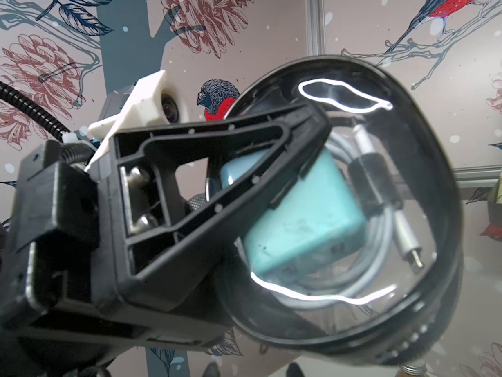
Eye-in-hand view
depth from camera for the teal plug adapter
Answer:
That's 9 centimeters.
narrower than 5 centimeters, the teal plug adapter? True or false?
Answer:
true
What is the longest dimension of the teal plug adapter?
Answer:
Roughly 4 centimeters at its longest.
